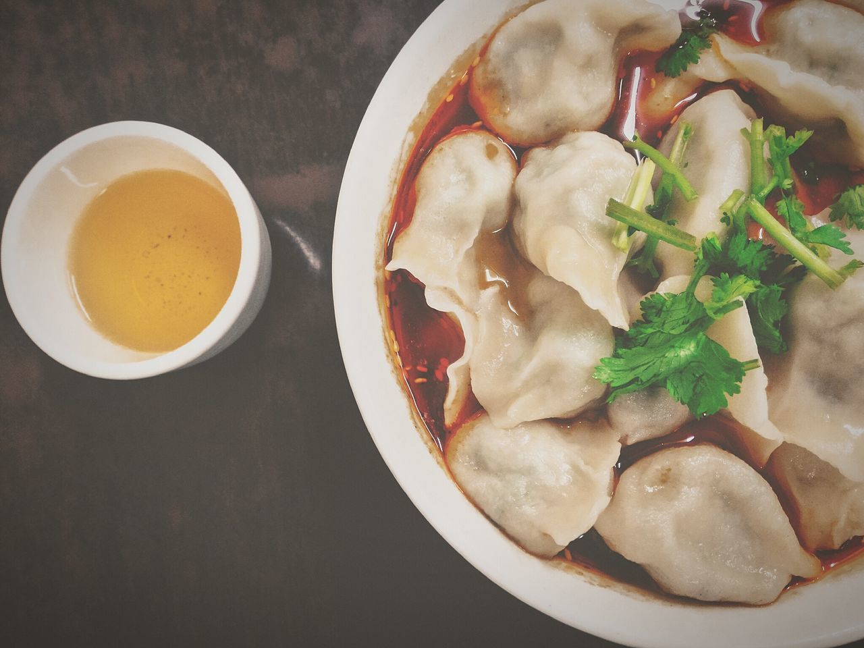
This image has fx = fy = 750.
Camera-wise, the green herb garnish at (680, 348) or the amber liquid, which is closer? the green herb garnish
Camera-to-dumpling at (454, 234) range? 0.208 m
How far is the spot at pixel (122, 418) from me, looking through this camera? 0.232 m
